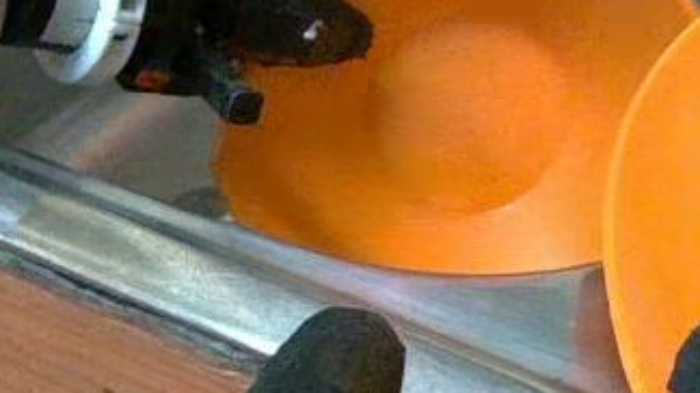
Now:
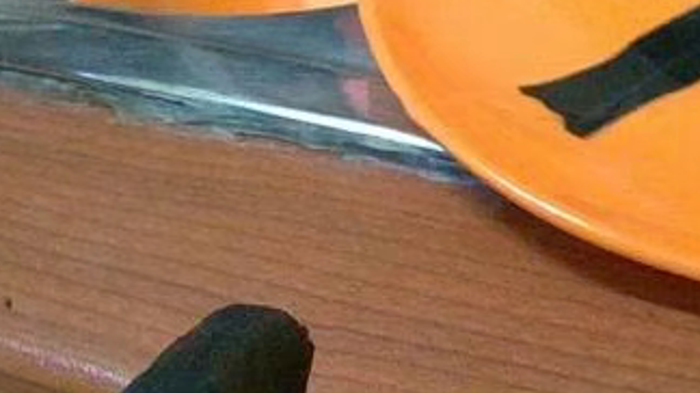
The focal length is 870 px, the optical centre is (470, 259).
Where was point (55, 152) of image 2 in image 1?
out of view
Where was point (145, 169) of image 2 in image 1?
out of view
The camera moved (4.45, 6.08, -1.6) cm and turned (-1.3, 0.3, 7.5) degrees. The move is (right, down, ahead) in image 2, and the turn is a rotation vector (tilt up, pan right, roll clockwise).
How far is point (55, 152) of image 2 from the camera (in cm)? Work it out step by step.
In image 1: out of view, so can't triangulate
Estimated depth: about 17.2 cm
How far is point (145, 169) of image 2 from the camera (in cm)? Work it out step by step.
In image 1: out of view, so can't triangulate
Estimated depth: about 16.8 cm
